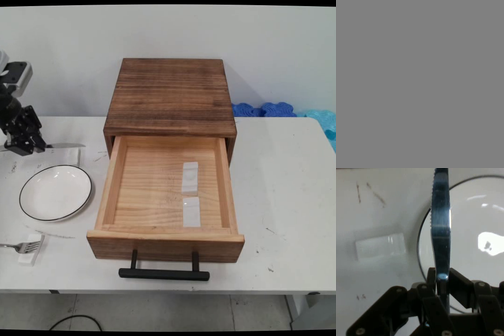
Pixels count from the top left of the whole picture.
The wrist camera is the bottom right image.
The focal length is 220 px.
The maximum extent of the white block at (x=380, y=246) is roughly 7.0 centimeters.
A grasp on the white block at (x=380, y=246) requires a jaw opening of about 2.8 centimeters.
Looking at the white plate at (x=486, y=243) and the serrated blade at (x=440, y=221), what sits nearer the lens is the serrated blade.
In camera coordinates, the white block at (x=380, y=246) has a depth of 30.5 centimeters.
